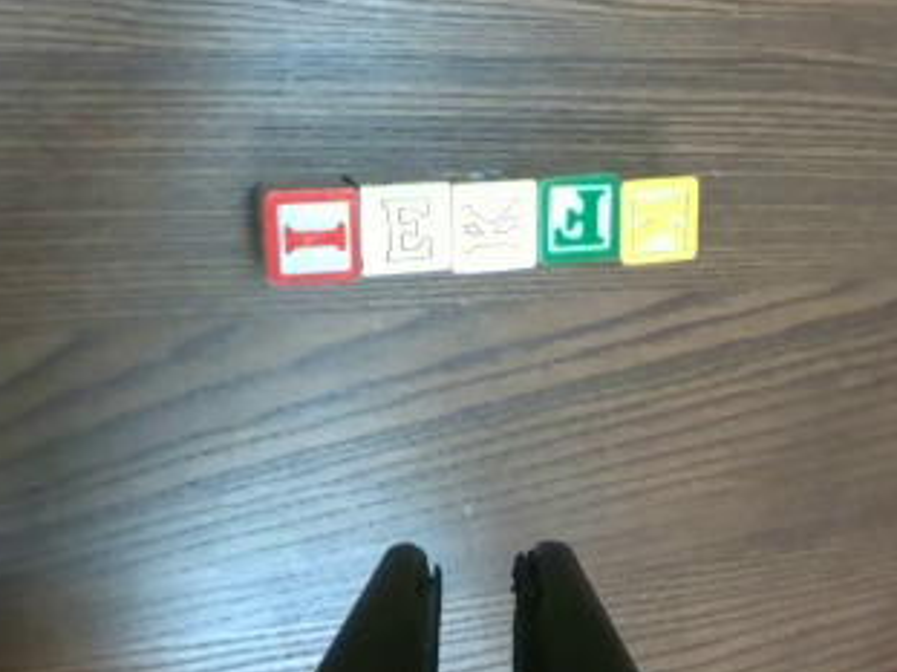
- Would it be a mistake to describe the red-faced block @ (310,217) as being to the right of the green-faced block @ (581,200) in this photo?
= yes
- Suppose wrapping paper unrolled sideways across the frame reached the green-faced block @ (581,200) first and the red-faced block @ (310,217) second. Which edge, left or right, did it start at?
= right
